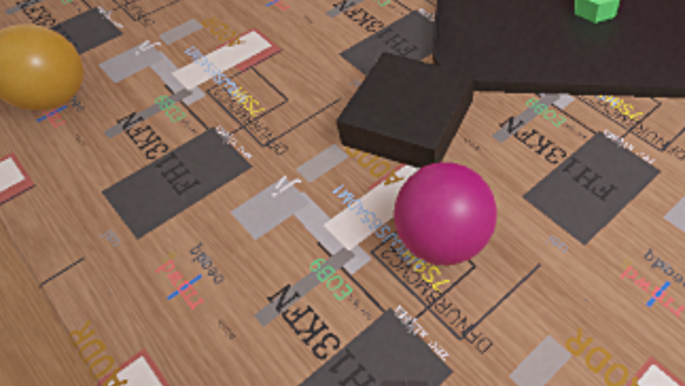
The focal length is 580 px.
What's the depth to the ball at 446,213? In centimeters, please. 28.6 cm
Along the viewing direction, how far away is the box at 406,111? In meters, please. 0.368 m
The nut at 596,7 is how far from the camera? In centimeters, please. 41.7 cm
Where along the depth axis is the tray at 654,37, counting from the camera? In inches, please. 16.1 in
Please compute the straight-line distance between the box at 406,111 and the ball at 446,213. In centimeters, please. 10.4 cm
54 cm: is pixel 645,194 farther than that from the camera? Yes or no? no
